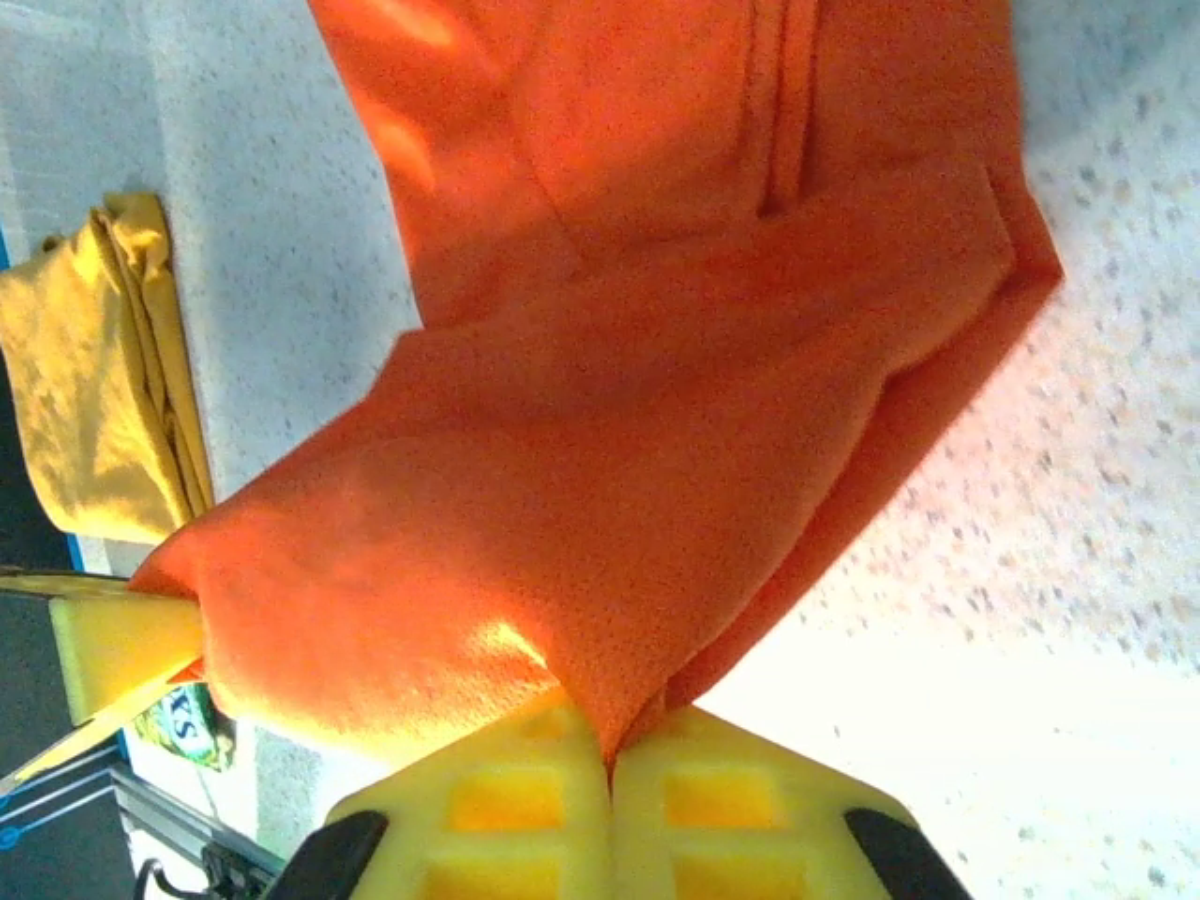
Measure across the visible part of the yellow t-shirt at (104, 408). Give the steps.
Actual size ≈ 20.2 cm
Edges: (75, 234), (127, 540)
Apparent size = √((127 − 75)² + (540 − 234)²) = 310 px
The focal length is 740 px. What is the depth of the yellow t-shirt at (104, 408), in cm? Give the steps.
Depth = focal length × actual size ÷ apparent size = 740 × 20.2 ÷ 310 = 48.2 cm
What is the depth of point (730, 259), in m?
0.204
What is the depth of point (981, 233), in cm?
17.0
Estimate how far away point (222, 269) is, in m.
0.404
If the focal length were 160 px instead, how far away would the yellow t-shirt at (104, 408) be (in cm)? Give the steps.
Depth = focal length × actual size ÷ apparent size = 160 × 20.2 ÷ 310 = 10.4 cm
